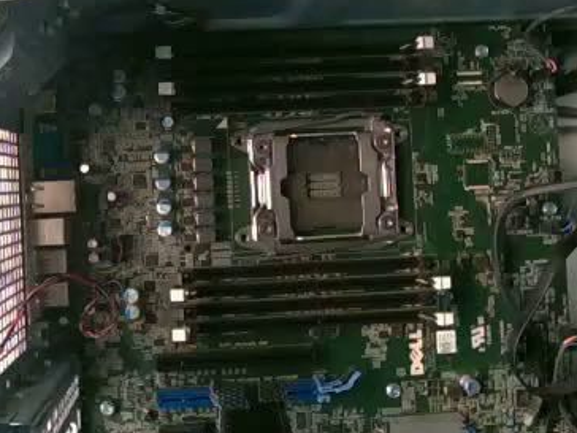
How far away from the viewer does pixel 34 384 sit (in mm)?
294

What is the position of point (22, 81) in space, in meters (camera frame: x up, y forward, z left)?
(0.059, 0.259, 0.116)

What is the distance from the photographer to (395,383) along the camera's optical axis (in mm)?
380

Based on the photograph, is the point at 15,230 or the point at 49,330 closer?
the point at 15,230

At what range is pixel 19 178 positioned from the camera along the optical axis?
31.0 centimetres

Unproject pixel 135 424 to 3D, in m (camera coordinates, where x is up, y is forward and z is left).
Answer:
(-0.119, 0.360, 0.088)

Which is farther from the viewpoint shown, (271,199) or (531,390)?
(531,390)

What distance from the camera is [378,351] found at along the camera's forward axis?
37.7 centimetres

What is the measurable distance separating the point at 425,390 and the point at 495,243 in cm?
9.5

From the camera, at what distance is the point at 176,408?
1.186 feet

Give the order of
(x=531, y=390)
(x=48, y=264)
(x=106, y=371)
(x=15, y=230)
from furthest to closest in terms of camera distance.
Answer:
(x=531, y=390), (x=106, y=371), (x=48, y=264), (x=15, y=230)

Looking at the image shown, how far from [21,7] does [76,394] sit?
213 millimetres

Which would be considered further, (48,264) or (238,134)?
(238,134)

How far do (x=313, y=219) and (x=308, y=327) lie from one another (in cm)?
6.2

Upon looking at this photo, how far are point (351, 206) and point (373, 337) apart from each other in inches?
3.03

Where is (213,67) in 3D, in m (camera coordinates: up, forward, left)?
(0.086, 0.353, 0.044)

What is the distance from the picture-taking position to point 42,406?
27.0cm

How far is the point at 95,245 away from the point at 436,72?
0.22 metres

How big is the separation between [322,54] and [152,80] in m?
0.10

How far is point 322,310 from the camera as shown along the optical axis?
0.37 metres

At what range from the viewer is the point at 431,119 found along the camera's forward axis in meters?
0.38

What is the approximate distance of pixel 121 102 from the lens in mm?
349

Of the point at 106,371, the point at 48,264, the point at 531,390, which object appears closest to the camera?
the point at 48,264
